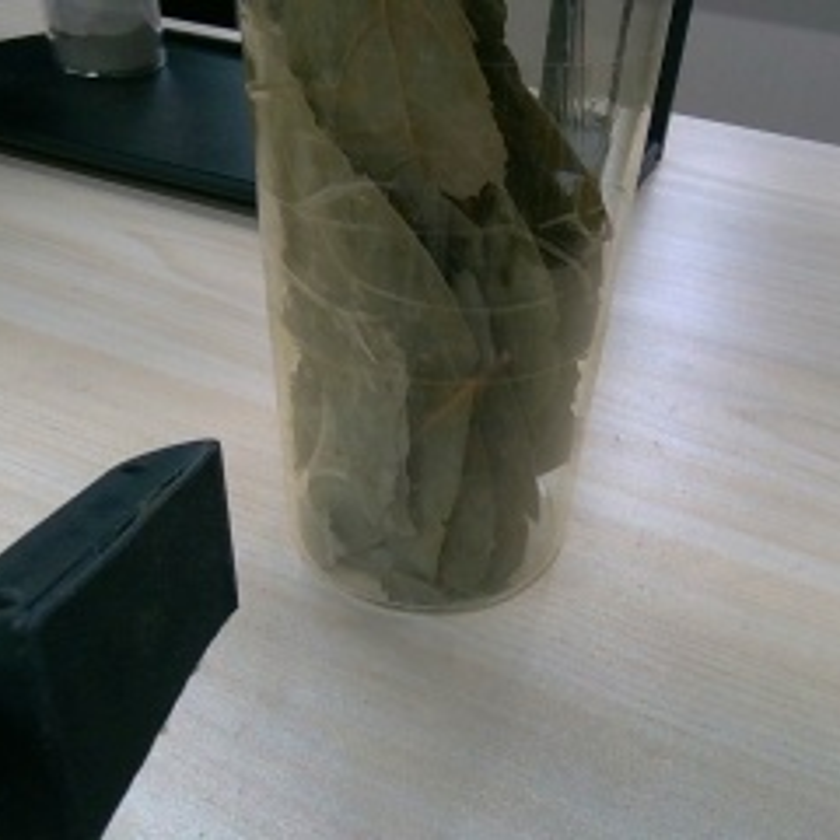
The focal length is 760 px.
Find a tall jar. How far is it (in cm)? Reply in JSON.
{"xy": [435, 299], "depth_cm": 12.1}
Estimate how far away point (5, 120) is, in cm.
35.5
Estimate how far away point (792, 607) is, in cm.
17.0
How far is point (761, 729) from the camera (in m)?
0.146
